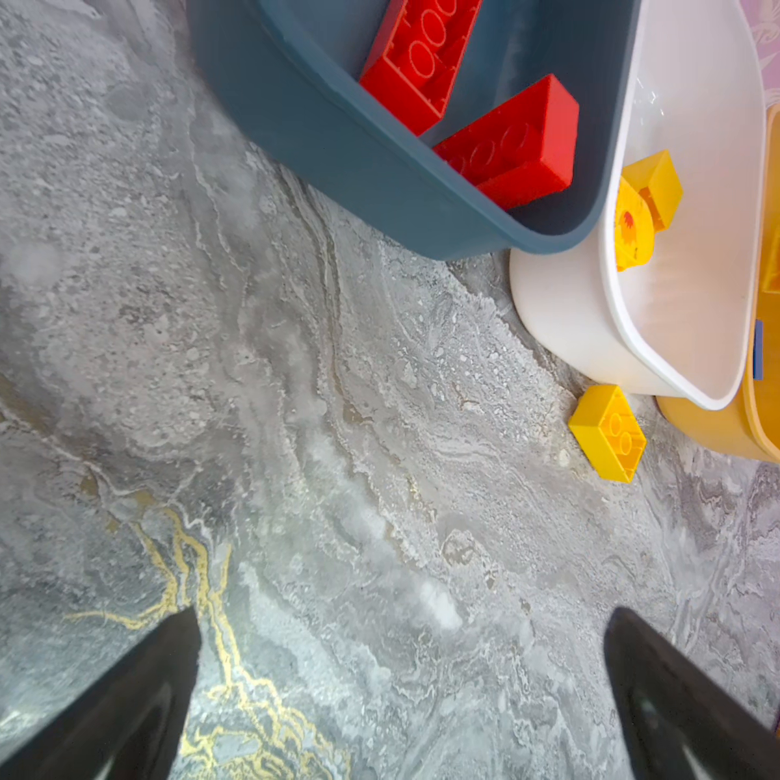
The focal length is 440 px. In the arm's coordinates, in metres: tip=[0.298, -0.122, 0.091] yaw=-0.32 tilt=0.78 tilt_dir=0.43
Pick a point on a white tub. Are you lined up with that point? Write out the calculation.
White tub: at (690, 55)
Where the gripper would land, going straight down: (265, 539)
Offset right in the image ≈ 0.277 m
Offset up in the image ≈ 0.269 m
Image right, in the arm's axes = (cos(yaw), sin(yaw)) = (cos(-0.32), sin(-0.32)) = (0.949, -0.315)
Image up, in the arm's axes = (-sin(yaw), cos(yaw)) = (0.315, 0.949)
Move = offset right · image right + offset up · image up = 0.277 · (0.949, -0.315) + 0.269 · (0.315, 0.949) = (0.348, 0.168) m
Target = tip + move = (0.298, -0.122) + (0.348, 0.168) = (0.646, 0.046) m
Length of the move = √(0.348² + 0.168²) = 0.386 m
Lined up (within 0.02 m)? 0.386 ≥ 0.02, so no
